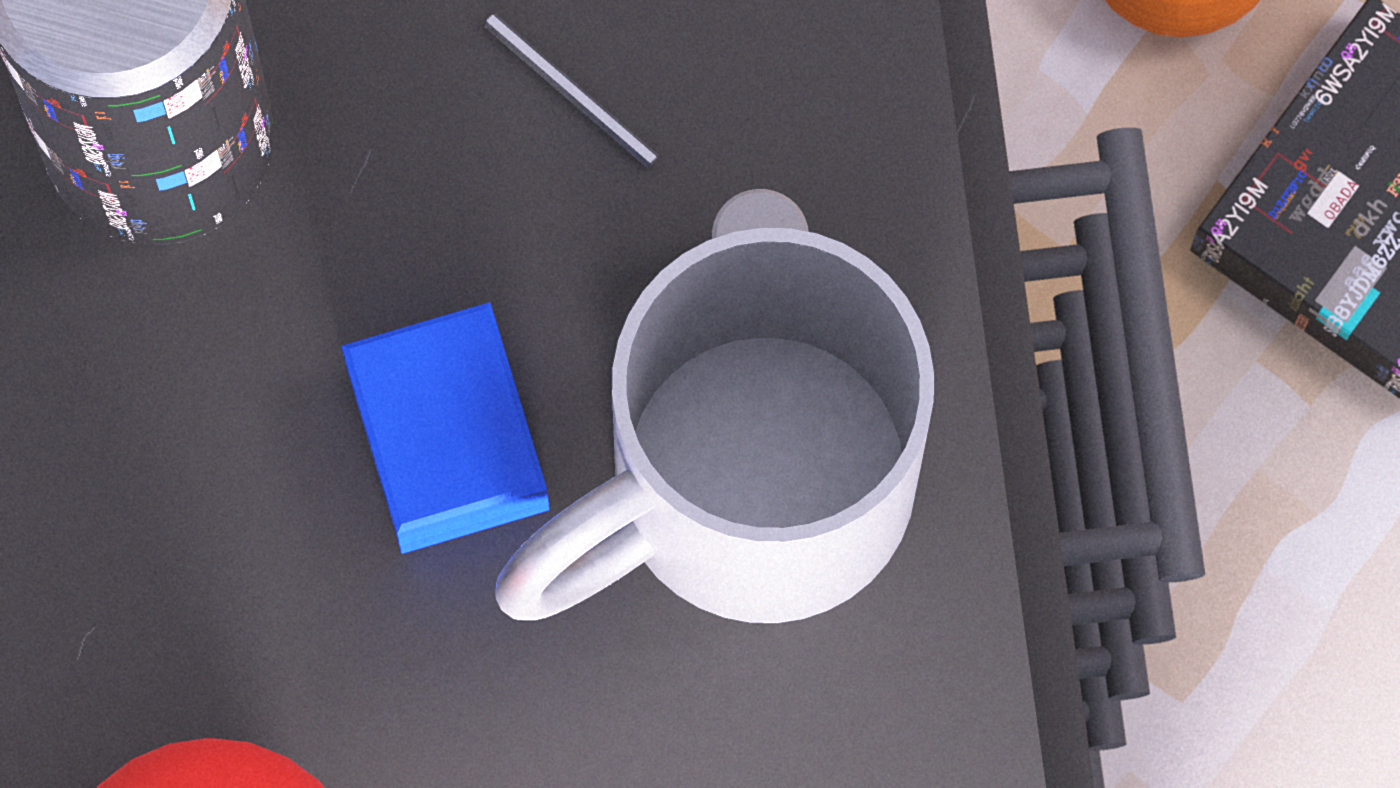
Can you measure the mug located at 749,434 to the driver bit located at 571,90 in feet? Leave out the unit.
0.3
What's the depth of the driver bit located at 571,90 in this frame in feet? Leave out the unit.
4.5
Grasp planning: width of the block located at 446,427 in feet? Leave out the unit.
0.1
Tell me the distance from the camera to the block located at 446,427. Answer in feet. Leave out the unit.
4.4
